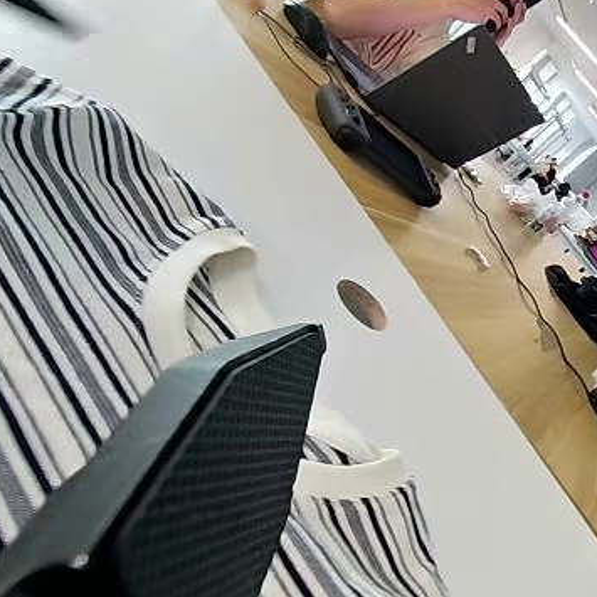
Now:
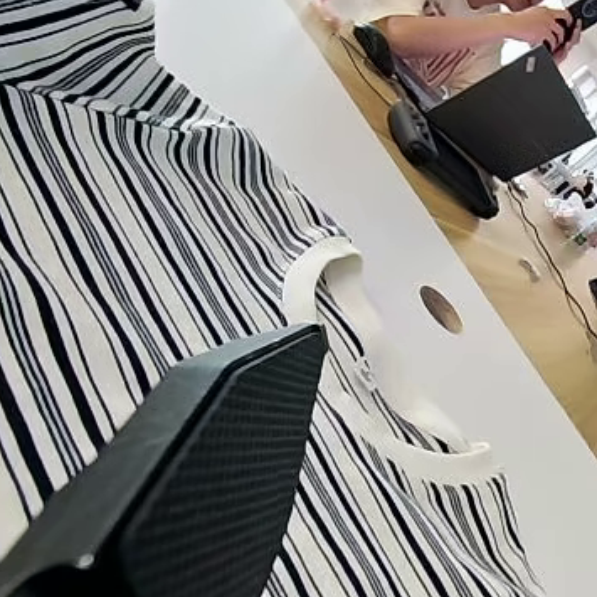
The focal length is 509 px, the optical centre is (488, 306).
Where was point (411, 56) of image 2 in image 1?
[351, 37]
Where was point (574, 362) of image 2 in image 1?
[520, 352]
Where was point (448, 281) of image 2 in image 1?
[374, 274]
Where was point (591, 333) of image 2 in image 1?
[542, 321]
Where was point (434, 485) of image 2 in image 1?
[328, 501]
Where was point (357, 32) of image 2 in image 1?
[287, 11]
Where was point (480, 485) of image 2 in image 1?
[383, 496]
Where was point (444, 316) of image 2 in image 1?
[367, 312]
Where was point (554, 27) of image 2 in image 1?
[497, 6]
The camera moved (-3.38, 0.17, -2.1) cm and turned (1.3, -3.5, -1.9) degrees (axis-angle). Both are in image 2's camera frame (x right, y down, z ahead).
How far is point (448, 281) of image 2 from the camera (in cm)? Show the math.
Same point in image 1: (374, 274)
Lens distortion: small
With the camera's turn undone = (374, 274) rotated by (-1.3, 3.5, 1.9) degrees = (407, 283)
Parallax in x = 407 - 448 = -41 px
Pixels from centre = 407 - 488 = -81 px
Depth = (focal length · move right - pixels from centre · move ahead) / parallax = (509 · (-3.38) - (-81) · (-2.1)) / (-41) = (-1720.42 - 170.1) / (-41) = -1890.52 / (-41) = 46.1 cm
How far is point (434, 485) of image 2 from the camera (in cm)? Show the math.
Same point in image 1: (328, 501)
Lens distortion: small
With the camera's turn undone = (328, 501) rotated by (-1.3, 3.5, 1.9) degrees = (354, 506)
Parallax in x = 354 - 434 = -80 px
Pixels from centre = 354 - 488 = -134 px
Depth = (focal length · move right - pixels from centre · move ahead) / parallax = (509 · (-3.38) - (-134) · (-2.1)) / (-80) = (-1720.42 - 281.4) / (-80) = -2001.82 / (-80) = 25.0 cm
